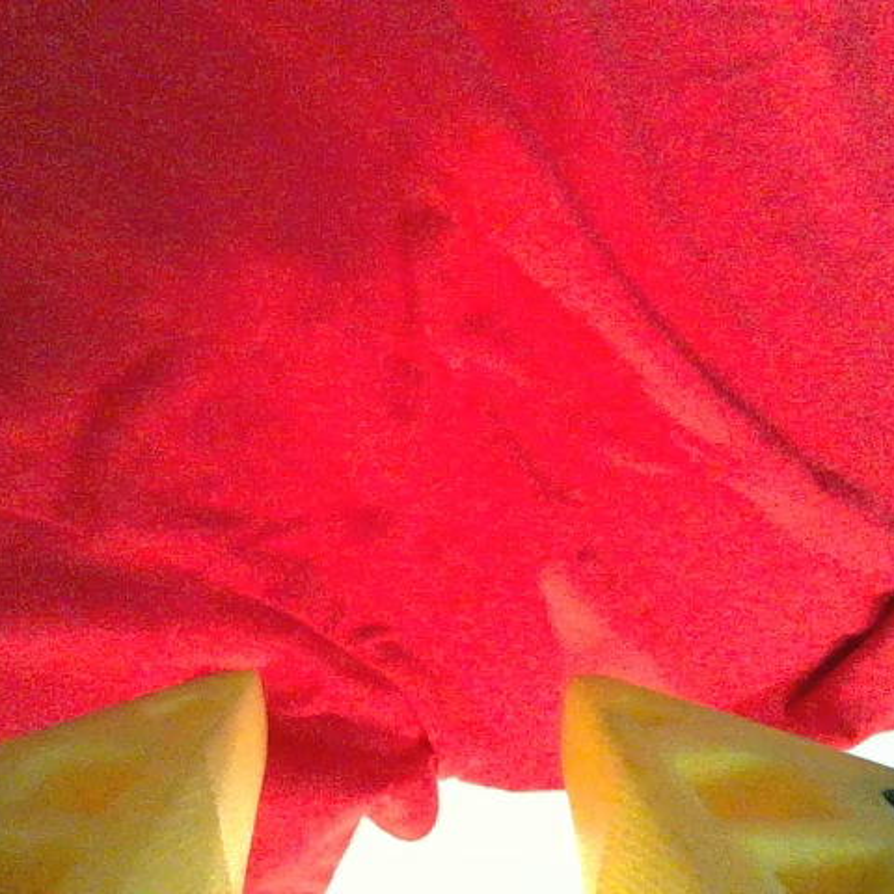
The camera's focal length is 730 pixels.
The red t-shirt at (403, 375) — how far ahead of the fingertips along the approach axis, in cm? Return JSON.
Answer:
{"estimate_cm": 8}
